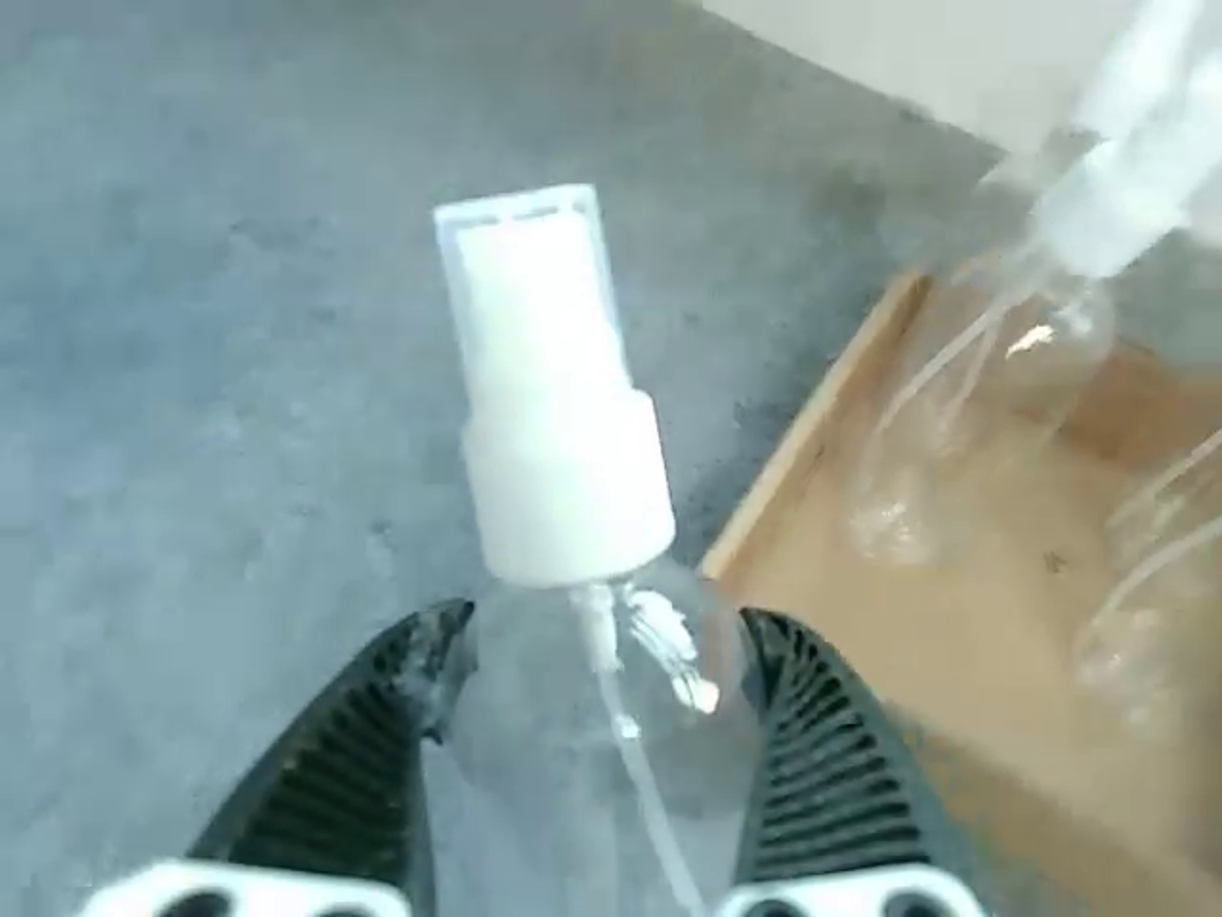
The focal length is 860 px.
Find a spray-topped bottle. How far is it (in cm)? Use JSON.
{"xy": [1007, 339], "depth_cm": 19.9}
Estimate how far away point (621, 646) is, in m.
0.101
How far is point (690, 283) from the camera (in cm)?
33.1
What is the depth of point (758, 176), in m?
0.382
